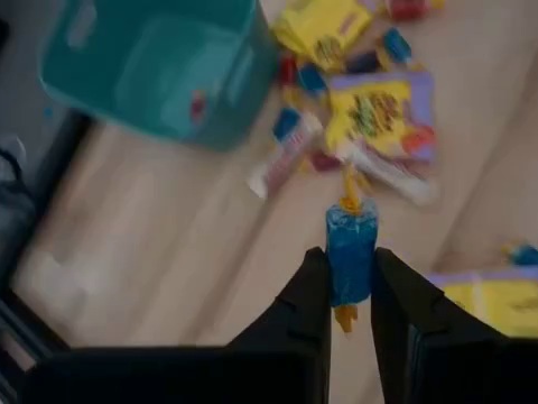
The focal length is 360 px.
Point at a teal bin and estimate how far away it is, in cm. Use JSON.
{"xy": [142, 56], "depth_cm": 39.1}
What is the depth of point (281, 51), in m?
0.329
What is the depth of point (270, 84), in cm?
32.6
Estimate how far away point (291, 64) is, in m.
0.324
